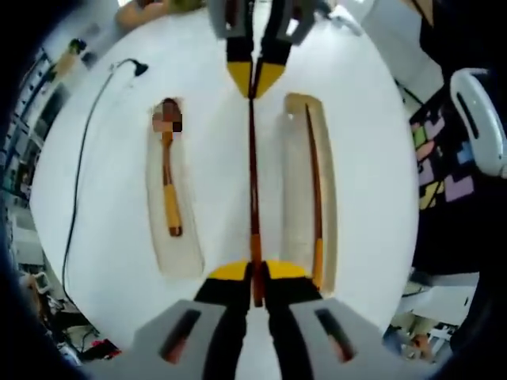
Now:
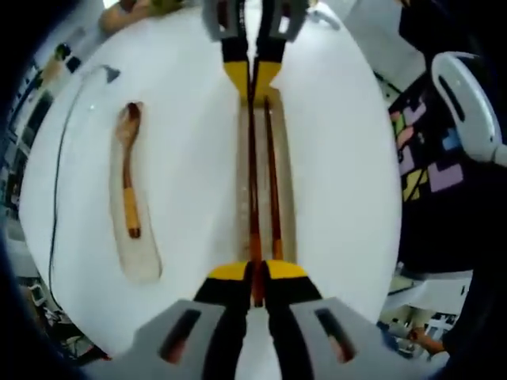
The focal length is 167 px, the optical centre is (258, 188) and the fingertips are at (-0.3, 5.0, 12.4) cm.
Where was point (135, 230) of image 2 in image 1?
[177, 229]
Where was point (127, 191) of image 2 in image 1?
[167, 189]
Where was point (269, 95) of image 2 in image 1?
[310, 102]
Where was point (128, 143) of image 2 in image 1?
[168, 139]
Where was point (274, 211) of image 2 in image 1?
[317, 213]
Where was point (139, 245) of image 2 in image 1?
[179, 243]
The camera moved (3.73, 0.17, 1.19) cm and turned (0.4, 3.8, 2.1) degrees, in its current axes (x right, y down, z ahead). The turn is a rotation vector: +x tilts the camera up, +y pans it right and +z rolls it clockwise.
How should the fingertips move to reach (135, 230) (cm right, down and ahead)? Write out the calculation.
In image 1: (177, 229)
Lens distortion: too large to triangulate
Depth: about 13.5 cm
Right of the camera: about -12.8 cm
Down from the camera: about 4.4 cm
From the fingertips = (right, down, depth) - fingertips = (-12.8, 4.4, 13.5) - (-0.3, 5.0, 12.4) = (-12.5, -0.6, 1.1) cm
Between the fingers? no
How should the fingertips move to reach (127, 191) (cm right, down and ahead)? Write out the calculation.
In image 1: (167, 189)
Lens distortion: too large to triangulate
Depth: about 14.1 cm
Right of the camera: about -14.4 cm
Down from the camera: about 0.4 cm
From the fingertips = (right, down, depth) - fingertips = (-14.4, 0.4, 14.1) - (-0.3, 5.0, 12.4) = (-14.1, -4.6, 1.7) cm
Between the fingers? no
